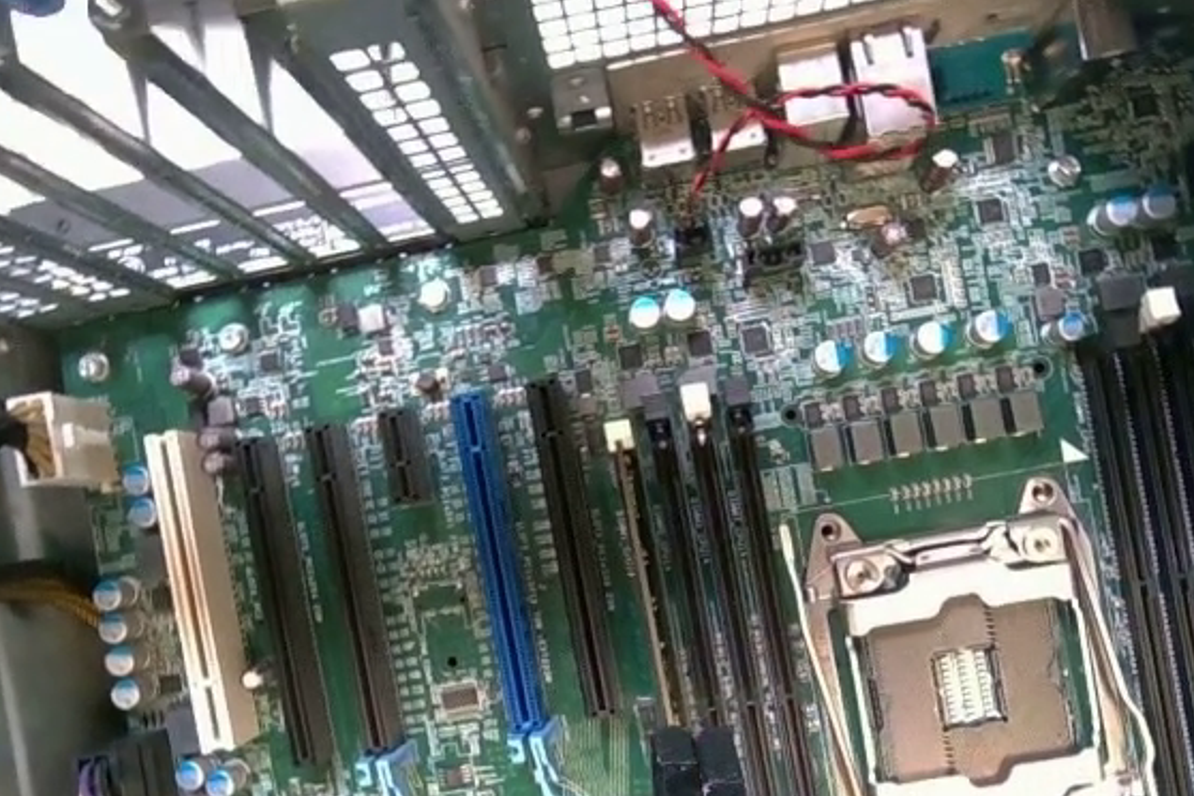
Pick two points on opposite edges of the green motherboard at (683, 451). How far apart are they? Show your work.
Physical size ≈ 16.0 cm
Endpoints: (627, 188), (753, 776)
Apparent size = √((753 - 627)² + (776 - 188)²) = 601 px
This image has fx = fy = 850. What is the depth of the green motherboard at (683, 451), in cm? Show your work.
Depth = focal length · physical size / apparent size = 850 · 16.0 / 601 = 22.6 cm
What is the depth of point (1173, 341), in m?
0.211
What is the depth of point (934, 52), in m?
0.208
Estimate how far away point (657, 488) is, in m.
0.223
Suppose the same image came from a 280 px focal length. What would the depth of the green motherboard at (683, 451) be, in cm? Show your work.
Depth = focal length · physical size / apparent size = 280 · 16.0 / 601 = 7.5 cm
